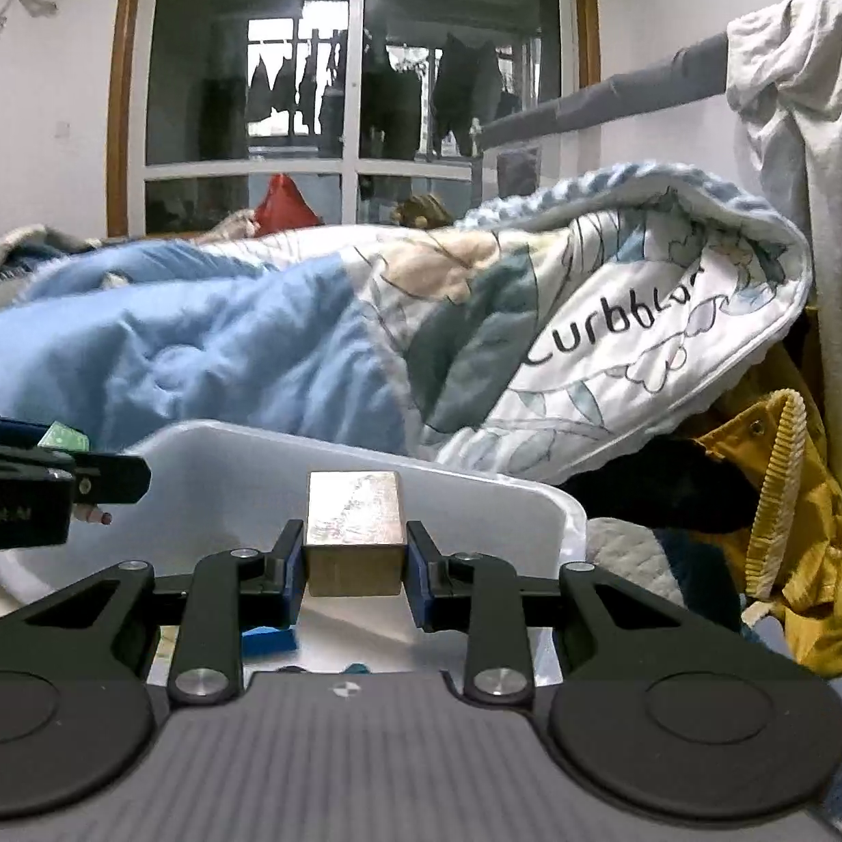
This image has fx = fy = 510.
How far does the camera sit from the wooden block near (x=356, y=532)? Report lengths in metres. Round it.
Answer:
0.13 metres.
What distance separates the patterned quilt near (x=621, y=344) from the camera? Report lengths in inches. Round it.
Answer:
12 inches.
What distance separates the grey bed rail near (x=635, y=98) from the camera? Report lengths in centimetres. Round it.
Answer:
52 centimetres.
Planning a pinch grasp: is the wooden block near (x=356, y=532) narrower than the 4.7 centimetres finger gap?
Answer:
Yes.
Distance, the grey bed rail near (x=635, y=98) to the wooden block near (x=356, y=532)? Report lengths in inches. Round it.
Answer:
28 inches.
